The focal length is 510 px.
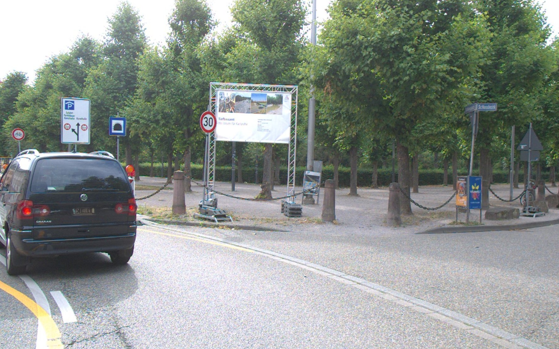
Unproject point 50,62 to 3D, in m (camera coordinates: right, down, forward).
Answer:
(-18.57, -8.64, 40.81)

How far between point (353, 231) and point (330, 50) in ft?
16.8

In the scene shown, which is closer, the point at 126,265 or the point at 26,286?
the point at 26,286

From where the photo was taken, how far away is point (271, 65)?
1982cm

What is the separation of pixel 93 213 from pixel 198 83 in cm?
1871

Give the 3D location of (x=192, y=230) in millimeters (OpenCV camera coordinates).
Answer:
(-2169, 1317, 12542)

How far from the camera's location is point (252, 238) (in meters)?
11.0

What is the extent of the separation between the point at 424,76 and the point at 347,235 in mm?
4889

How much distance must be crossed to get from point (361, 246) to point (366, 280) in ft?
10.7

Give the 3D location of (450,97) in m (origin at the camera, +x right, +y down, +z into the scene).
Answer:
(5.17, -2.24, 15.28)

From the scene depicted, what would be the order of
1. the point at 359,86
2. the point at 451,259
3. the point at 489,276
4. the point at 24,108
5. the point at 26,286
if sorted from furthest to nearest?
the point at 24,108, the point at 359,86, the point at 451,259, the point at 489,276, the point at 26,286

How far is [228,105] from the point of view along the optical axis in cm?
1575

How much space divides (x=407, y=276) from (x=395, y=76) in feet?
28.0

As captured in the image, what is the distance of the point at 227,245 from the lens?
10.1 m

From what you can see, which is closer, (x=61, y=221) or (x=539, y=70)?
(x=61, y=221)

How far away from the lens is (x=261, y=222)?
13544mm

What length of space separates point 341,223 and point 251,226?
284cm

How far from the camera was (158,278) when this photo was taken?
7071 mm

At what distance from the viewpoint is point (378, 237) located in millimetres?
11676

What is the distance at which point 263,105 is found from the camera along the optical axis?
1582 centimetres

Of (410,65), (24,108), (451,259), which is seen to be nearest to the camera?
(451,259)

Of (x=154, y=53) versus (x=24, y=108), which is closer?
(x=154, y=53)

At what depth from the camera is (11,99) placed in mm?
58256
